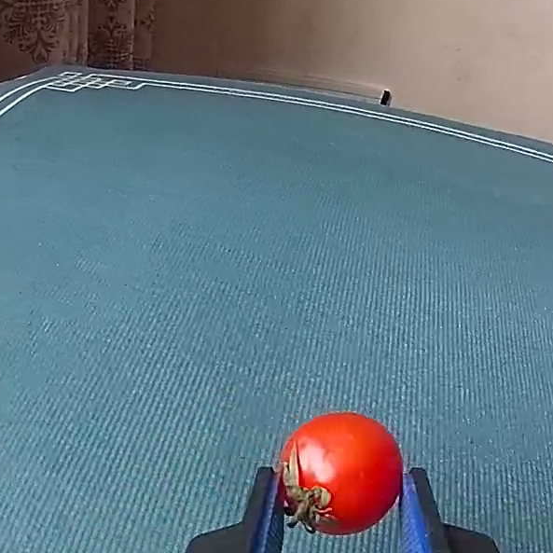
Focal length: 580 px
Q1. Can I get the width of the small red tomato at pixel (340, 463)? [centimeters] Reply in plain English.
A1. roughly 2.6 centimetres

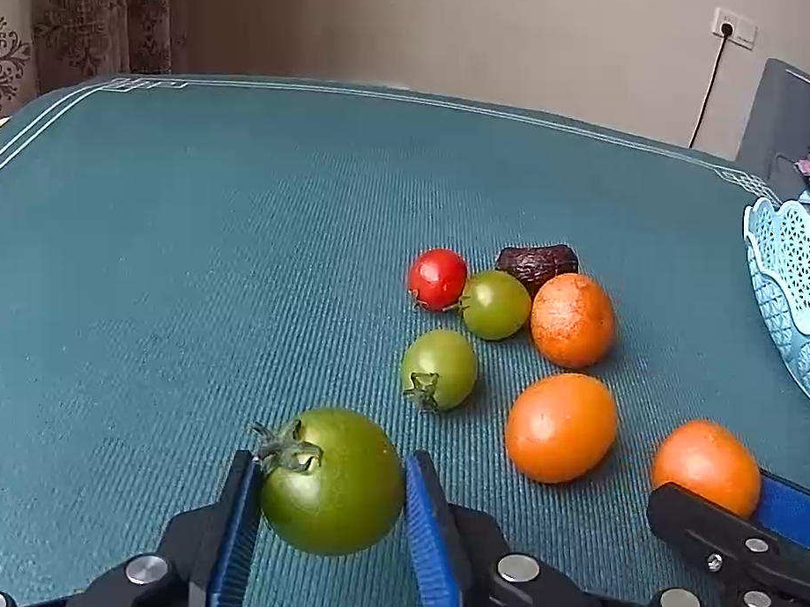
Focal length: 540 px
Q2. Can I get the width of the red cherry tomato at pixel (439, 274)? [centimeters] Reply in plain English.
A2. roughly 2.5 centimetres

